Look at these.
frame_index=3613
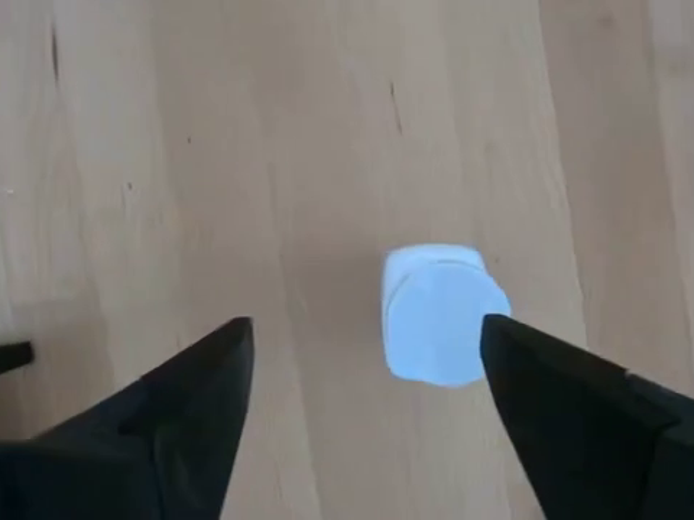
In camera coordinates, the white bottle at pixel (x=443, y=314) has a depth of 14.6 centimeters.
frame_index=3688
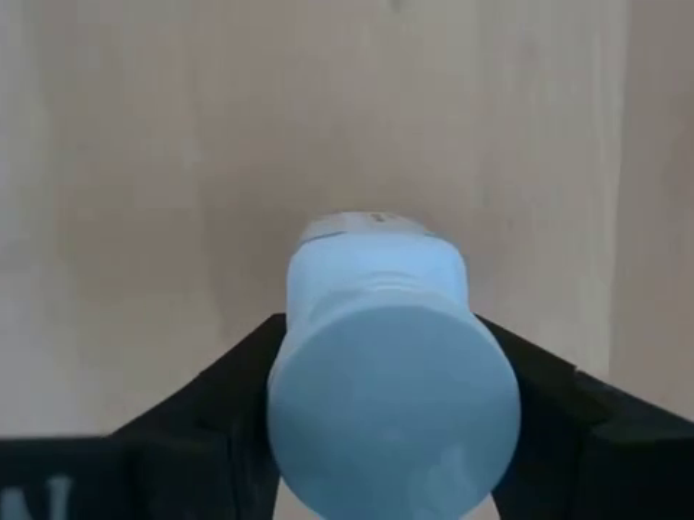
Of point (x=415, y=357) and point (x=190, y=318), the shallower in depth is point (x=415, y=357).
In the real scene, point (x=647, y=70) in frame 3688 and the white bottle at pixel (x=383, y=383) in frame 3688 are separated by 14.6 centimeters, point to point.
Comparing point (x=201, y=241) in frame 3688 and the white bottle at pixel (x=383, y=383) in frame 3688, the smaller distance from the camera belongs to the white bottle at pixel (x=383, y=383) in frame 3688.
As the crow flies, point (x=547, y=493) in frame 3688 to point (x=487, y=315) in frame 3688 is 9.9 centimeters.
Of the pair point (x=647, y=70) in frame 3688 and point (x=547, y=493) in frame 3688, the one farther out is point (x=647, y=70) in frame 3688.
